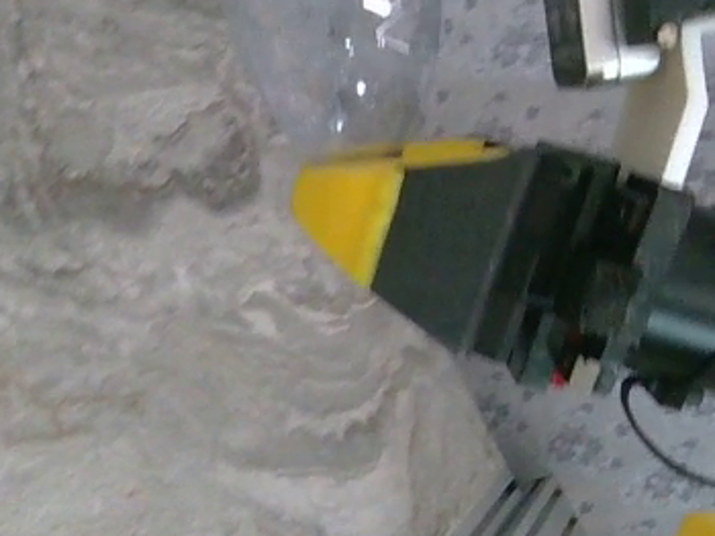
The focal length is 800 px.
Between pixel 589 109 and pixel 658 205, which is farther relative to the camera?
pixel 589 109

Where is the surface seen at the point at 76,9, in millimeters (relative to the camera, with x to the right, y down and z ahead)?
(-191, -176, 523)

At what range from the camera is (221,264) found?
53.2 centimetres

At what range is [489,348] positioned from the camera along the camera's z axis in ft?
0.765

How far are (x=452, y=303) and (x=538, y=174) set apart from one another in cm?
4.1

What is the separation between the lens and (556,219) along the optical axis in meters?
0.226

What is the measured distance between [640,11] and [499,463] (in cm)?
54.6

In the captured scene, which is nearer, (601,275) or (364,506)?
(601,275)

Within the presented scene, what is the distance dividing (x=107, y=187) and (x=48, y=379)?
139 mm

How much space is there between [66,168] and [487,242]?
1.031ft

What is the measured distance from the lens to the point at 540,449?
2.602ft

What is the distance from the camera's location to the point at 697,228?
0.245 m

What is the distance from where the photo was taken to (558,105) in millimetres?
729

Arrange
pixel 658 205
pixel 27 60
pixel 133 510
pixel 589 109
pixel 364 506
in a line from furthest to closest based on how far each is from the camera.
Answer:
1. pixel 589 109
2. pixel 364 506
3. pixel 27 60
4. pixel 133 510
5. pixel 658 205

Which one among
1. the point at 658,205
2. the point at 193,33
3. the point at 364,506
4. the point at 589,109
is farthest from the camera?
the point at 589,109

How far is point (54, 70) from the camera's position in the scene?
1.578ft

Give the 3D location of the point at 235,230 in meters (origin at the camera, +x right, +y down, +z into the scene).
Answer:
(-0.086, -0.027, 0.562)

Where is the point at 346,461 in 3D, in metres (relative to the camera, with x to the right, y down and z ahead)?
(-0.009, 0.131, 0.549)

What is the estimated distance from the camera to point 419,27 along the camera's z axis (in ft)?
0.741

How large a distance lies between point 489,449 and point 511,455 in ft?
0.338

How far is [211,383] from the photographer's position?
18.74 inches

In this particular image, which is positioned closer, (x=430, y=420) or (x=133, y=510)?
(x=133, y=510)

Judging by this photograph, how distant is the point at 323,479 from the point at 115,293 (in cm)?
18.5
